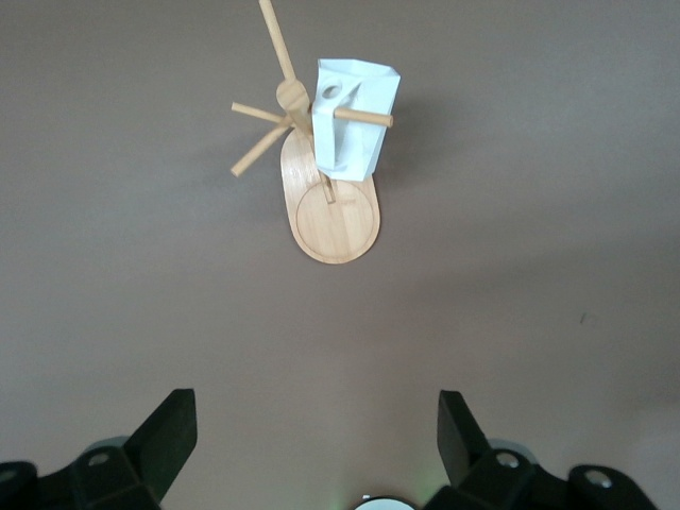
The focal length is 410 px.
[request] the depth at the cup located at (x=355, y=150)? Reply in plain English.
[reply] 0.394 m, roughly.
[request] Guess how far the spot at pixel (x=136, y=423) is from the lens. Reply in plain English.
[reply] It's 0.697 m away.
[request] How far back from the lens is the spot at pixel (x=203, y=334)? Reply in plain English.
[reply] That's 0.670 m.
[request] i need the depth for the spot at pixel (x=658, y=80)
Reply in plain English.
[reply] That's 0.596 m.
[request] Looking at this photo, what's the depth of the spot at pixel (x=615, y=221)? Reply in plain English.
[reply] I'd estimate 0.627 m.
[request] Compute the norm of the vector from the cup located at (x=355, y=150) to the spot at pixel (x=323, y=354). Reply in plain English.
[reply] About 0.381 m apart.
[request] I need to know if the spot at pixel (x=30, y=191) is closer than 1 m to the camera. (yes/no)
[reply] Yes.
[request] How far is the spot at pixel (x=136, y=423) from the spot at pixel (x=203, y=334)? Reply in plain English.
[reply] Approximately 0.203 m.
